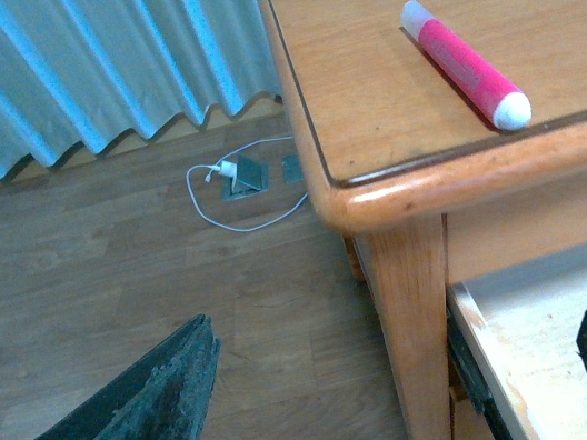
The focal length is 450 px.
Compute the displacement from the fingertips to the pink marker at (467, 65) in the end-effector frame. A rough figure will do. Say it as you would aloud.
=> right two inches, up one inch and forward five inches
